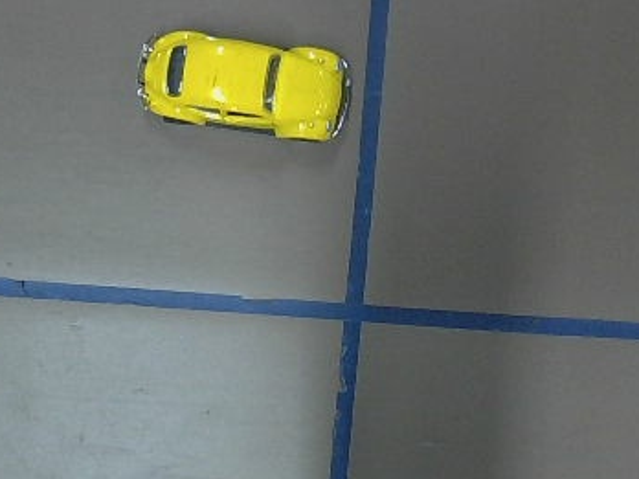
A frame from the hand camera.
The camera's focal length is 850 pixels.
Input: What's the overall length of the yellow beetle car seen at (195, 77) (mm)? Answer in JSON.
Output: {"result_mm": 112}
